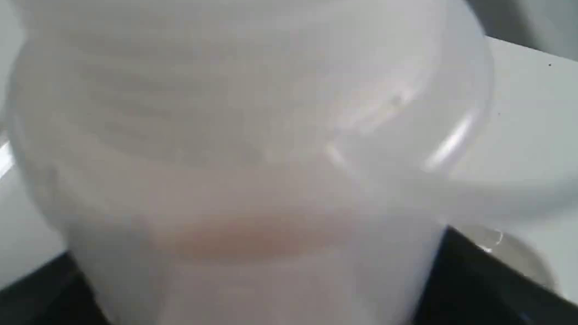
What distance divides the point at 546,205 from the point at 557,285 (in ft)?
0.154

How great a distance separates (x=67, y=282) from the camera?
0.084 metres

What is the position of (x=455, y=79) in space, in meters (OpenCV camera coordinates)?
(0.107, -0.054, 0.321)

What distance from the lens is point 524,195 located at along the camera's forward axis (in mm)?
272

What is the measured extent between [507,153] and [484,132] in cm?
1.8

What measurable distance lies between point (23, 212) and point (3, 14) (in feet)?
0.504

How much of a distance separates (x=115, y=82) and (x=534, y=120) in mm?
247

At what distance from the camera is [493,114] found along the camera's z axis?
12.11 inches

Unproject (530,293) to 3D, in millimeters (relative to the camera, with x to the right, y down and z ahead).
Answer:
(39, 21, 83)

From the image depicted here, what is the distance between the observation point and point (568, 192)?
278mm

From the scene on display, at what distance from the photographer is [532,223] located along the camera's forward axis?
0.857ft

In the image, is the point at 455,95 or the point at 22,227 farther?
the point at 455,95

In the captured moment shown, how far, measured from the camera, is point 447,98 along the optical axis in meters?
0.309

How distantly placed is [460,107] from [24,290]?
27.7cm

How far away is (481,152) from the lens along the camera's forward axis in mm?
288

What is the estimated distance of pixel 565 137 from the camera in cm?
30.3

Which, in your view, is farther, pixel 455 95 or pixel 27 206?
pixel 455 95

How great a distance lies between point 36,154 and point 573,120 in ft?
1.022

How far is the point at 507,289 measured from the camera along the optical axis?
8.4 cm

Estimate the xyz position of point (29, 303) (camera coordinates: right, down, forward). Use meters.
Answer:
(-0.040, 0.022, 0.076)
